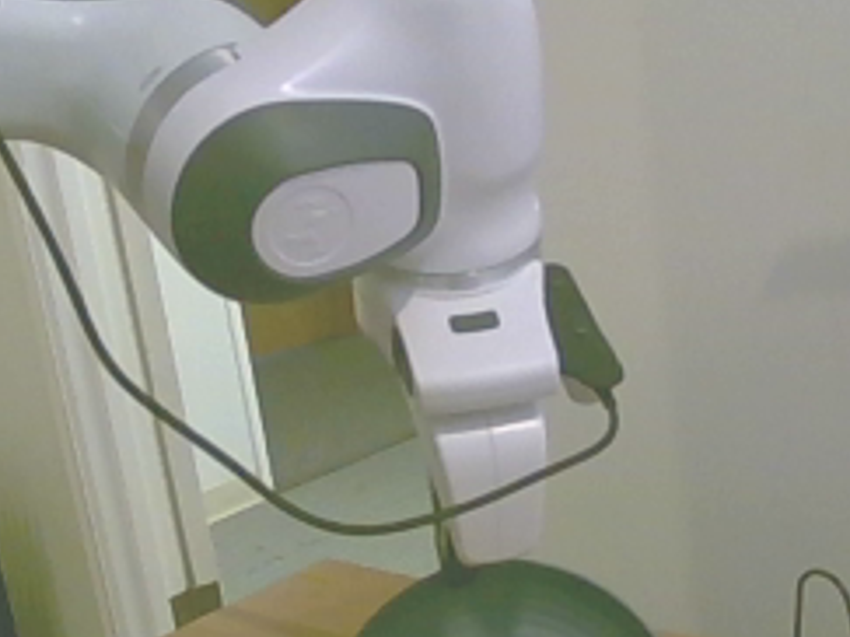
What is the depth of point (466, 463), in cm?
58.5
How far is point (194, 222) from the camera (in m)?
0.51
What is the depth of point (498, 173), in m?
0.57
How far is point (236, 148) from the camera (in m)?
0.50
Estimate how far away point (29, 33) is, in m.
0.55
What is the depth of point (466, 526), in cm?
60.0
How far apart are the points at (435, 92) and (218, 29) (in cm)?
9.4
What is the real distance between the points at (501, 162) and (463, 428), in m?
0.11
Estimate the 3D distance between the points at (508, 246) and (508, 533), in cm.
12.7
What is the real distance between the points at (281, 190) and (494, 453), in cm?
15.1
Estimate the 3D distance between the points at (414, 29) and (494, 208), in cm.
8.9
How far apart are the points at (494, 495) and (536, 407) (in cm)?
4.2
